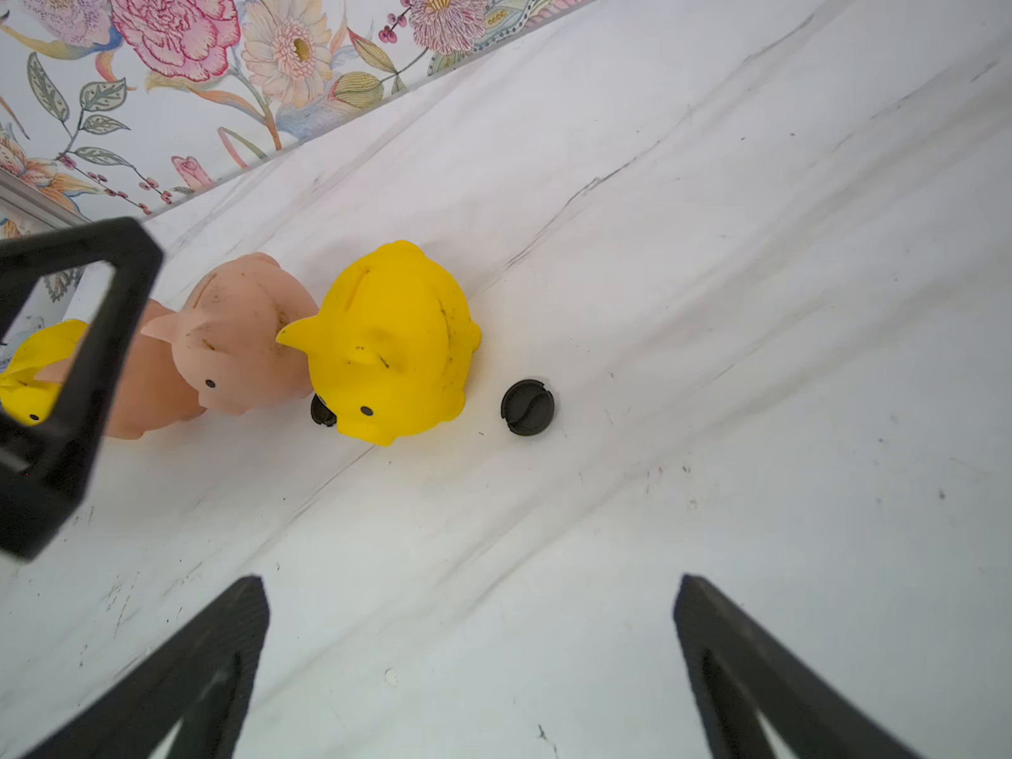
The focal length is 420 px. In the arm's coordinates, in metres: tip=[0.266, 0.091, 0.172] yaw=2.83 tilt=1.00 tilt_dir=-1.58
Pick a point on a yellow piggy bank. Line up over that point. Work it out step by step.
Yellow piggy bank: at (390, 341)
Going straight down, the gripper lands at: (596, 603)
Error right in the picture ≈ -0.074 m
Error up in the picture ≈ 0.114 m
Picture right, in the arm's axes = (cos(yaw), sin(yaw)) = (cos(2.83), sin(2.83)) = (-0.952, 0.307)
Picture up, in the arm's axes = (-sin(yaw), cos(yaw)) = (-0.307, -0.952)
Move = error right × picture right + error up × picture up = -0.074 × (-0.952, 0.307) + 0.114 × (-0.307, -0.952) = (0.035, -0.131) m
New position = tip + move = (0.266, 0.091) + (0.035, -0.131) = (0.301, -0.040) m
Length of the move = √(0.035² + (-0.131)²) = 0.136 m
Already lined up (within 0.02 m)? 0.136 ≥ 0.02, so no
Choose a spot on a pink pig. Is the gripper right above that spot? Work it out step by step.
Pink pig: at (247, 372)
Going straight down, the gripper lands at: (596, 603)
Error right in the picture ≈ -0.218 m
Error up in the picture ≈ 0.137 m
Picture right, in the arm's axes = (cos(yaw), sin(yaw)) = (cos(2.83), sin(2.83)) = (-0.952, 0.307)
Picture up, in the arm's axes = (-sin(yaw), cos(yaw)) = (-0.307, -0.952)
Move = error right × picture right + error up × picture up = -0.218 × (-0.952, 0.307) + 0.137 × (-0.307, -0.952) = (0.165, -0.197) m
New position = tip + move = (0.266, 0.091) + (0.165, -0.197) = (0.431, -0.106) m
Length of the move = √(0.165² + (-0.197)²) = 0.257 m
Lined up (within 0.02 m)? 0.257 ≥ 0.02, so no
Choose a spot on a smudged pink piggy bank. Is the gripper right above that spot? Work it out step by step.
Smudged pink piggy bank: at (154, 396)
Going straight down, the gripper lands at: (596, 603)
Error right in the picture ≈ -0.345 m
Error up in the picture ≈ 0.143 m
Picture right, in the arm's axes = (cos(yaw), sin(yaw)) = (cos(2.83), sin(2.83)) = (-0.952, 0.307)
Picture up, in the arm's axes = (-sin(yaw), cos(yaw)) = (-0.307, -0.952)
Move = error right × picture right + error up × picture up = -0.345 × (-0.952, 0.307) + 0.143 × (-0.307, -0.952) = (0.285, -0.242) m
New position = tip + move = (0.266, 0.091) + (0.285, -0.242) = (0.551, -0.151) m
Length of the move = √(0.285² + (-0.242)²) = 0.374 m
Lined up (within 0.02 m)? 0.374 ≥ 0.02, so no
